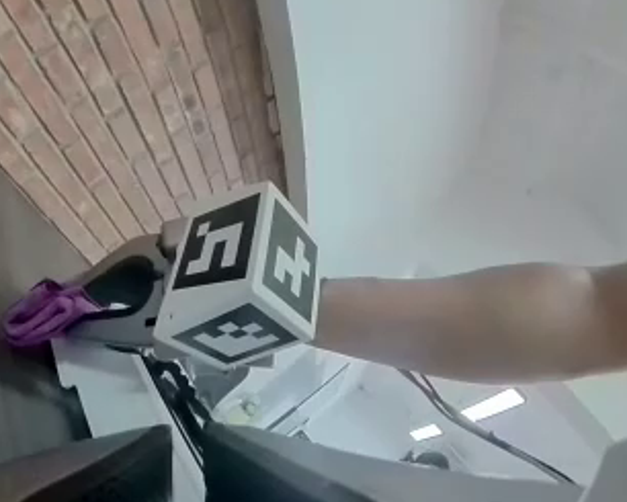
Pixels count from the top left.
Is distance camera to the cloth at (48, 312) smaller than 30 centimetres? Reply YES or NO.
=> YES.
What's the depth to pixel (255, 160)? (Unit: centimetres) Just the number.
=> 95.9
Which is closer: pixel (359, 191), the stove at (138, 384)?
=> stove at (138, 384)
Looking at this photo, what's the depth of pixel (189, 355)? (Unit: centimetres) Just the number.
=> 16.5
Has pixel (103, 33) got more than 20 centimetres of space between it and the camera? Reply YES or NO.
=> YES.
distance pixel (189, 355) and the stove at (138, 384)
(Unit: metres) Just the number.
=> 0.091
